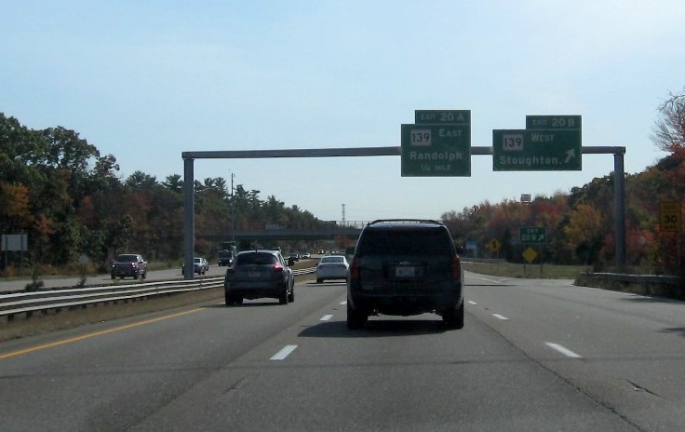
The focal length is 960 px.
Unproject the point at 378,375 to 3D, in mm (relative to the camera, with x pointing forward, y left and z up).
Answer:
(12085, -448, -1995)

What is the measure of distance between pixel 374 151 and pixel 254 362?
93.4ft

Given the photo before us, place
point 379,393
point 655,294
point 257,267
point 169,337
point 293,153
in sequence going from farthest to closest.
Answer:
point 293,153
point 655,294
point 257,267
point 169,337
point 379,393

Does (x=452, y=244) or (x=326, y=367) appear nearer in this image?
(x=326, y=367)

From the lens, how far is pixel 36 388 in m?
11.3

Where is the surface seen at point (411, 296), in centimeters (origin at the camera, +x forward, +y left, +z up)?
(1787, -128, -149)

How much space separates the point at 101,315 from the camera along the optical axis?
79.9ft

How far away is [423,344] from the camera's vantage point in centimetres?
1599

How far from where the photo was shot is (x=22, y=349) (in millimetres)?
15902

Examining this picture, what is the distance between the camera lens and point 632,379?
11612 mm

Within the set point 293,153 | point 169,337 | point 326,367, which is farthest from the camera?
point 293,153

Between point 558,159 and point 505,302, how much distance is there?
500 inches

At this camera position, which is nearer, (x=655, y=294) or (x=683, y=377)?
(x=683, y=377)

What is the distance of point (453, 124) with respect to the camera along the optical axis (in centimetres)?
4073

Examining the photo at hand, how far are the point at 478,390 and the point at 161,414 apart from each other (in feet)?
11.7

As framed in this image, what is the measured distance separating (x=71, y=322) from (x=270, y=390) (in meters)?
12.1

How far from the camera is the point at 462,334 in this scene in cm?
1763

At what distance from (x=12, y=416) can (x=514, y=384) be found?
18.2ft

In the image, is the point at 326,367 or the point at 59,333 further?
the point at 59,333

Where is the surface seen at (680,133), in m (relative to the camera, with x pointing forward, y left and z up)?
(59.59, -20.84, 5.08)

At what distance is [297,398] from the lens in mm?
10396

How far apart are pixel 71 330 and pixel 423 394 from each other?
11.3m

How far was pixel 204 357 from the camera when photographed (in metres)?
14.3
